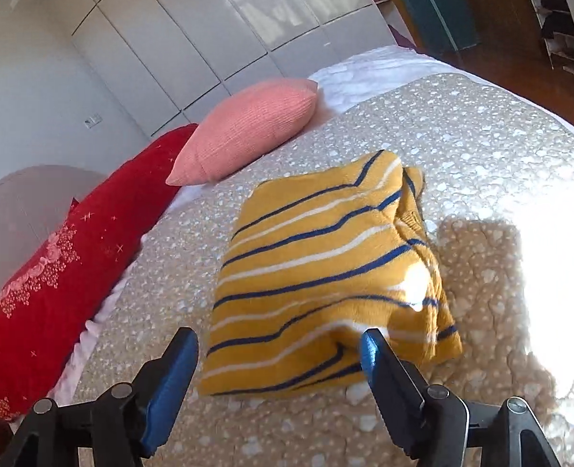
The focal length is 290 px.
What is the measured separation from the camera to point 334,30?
1.628 meters

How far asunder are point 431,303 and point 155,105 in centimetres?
246.7

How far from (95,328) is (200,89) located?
196.7 centimetres

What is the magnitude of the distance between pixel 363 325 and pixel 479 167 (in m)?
0.227

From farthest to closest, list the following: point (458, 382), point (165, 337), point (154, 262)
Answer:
point (154, 262), point (165, 337), point (458, 382)

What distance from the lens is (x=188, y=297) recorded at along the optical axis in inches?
15.58

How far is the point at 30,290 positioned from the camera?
0.456 meters

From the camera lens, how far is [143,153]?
3.283 feet

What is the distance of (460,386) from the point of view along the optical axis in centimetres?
13.8

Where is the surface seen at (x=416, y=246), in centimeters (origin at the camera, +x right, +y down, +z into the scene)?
(8.8, 0.8, 18.6)

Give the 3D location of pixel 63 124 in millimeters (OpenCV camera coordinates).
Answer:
(-1499, -772, 1464)

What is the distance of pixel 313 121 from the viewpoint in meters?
0.672

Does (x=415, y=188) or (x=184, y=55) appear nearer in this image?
(x=415, y=188)

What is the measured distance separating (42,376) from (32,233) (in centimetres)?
106.7

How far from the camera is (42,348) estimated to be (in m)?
0.445

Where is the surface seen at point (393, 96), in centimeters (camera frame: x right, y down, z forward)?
(21.1, -27.3, 51.0)

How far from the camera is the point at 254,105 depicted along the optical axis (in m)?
0.599

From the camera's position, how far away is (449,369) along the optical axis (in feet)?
0.495

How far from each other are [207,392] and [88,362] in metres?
0.393

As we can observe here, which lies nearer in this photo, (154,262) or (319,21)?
(154,262)

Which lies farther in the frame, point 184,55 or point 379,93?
point 184,55

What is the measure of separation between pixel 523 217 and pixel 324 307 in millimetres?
188

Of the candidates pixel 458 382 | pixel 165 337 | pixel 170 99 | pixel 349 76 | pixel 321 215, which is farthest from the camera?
pixel 170 99
